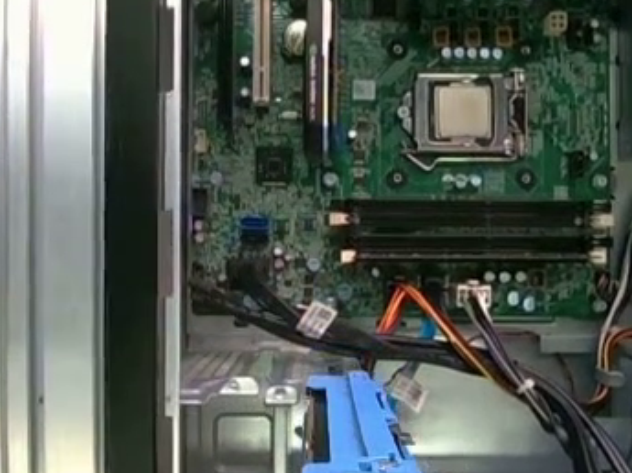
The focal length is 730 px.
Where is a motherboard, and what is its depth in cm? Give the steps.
Location: (400, 88)
Opposite edges: (193, 105), (610, 115)
Size in the image = sqrt((610 - 193)^2 + (115 - 105)^2) = 417 px
Physical size: about 24.4 cm
Depth = focal length * physical size / size in the image = 730 * 24.4 / 417 = 42.7 cm
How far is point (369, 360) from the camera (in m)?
0.367
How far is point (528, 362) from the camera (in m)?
0.432
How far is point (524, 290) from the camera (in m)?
0.419
